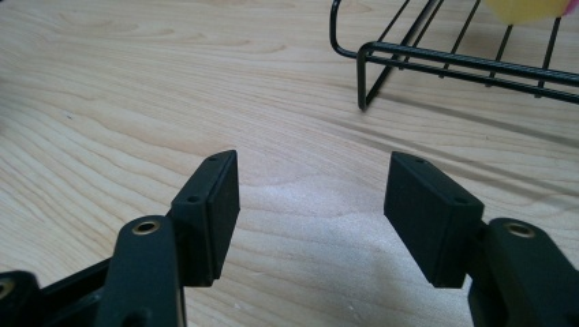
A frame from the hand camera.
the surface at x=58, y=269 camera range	5.7 in.
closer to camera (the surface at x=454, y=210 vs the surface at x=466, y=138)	The surface at x=454, y=210.
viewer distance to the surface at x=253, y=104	7.5 in.
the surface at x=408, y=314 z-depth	4.2 in.
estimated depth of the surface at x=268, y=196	5.8 in.
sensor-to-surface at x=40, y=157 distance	7.8 in.
